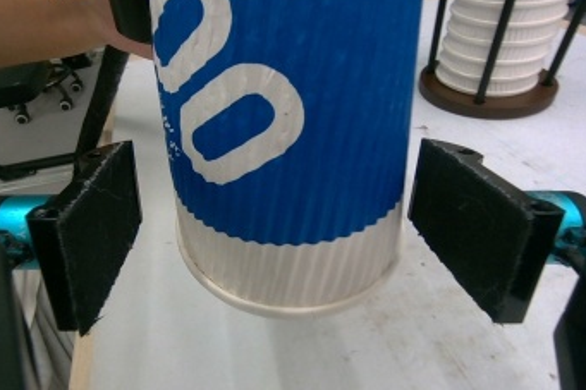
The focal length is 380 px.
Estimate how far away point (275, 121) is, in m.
0.083
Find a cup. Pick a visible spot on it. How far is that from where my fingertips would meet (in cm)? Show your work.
Where the fingertips would meet: at (275, 205), depth ≈ 11.2 cm
Cup: at (286, 107), depth ≈ 8.1 cm
Ahead = object depth - fingertip depth = 8.1 - 11.2 = -3.1 cm
Right of the fingertips ≈ 0.0 cm
Down from the fingertips ≈ -2.3 cm
Straight-line distance = sqrt(ahead^2 + right^2 + down^2) = sqrt((-3.1)^2 + 0.0^2 + (-2.3)^2) = 3.9 cm
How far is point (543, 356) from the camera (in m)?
0.161
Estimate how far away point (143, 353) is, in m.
0.185
